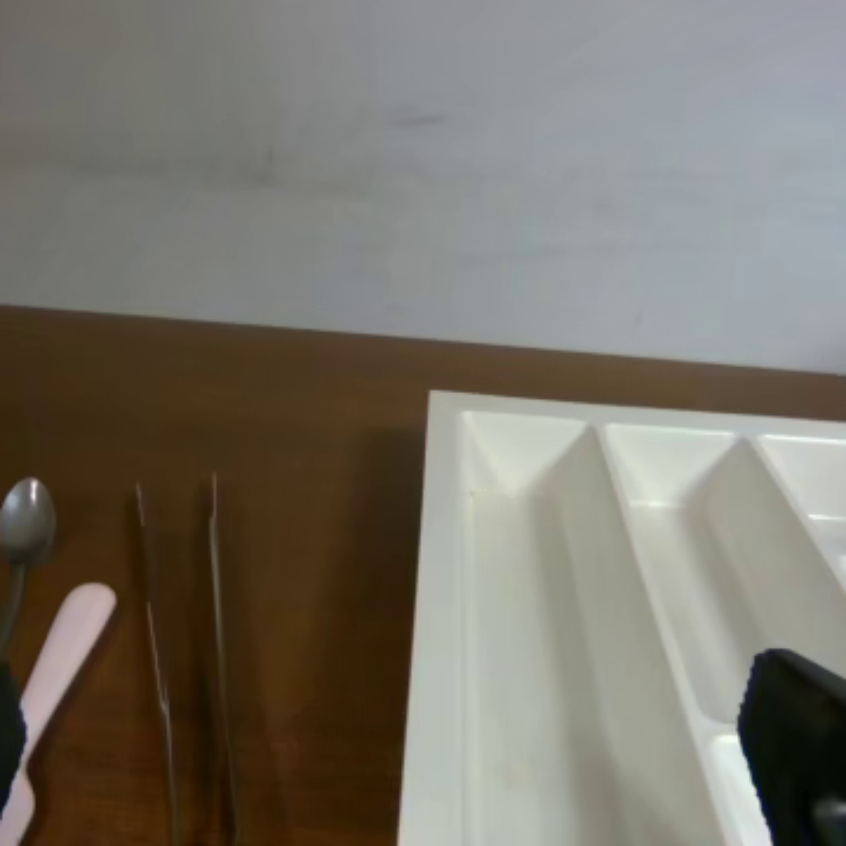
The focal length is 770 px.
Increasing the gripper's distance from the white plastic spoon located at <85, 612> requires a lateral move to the right.
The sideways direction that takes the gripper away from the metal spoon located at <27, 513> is right.
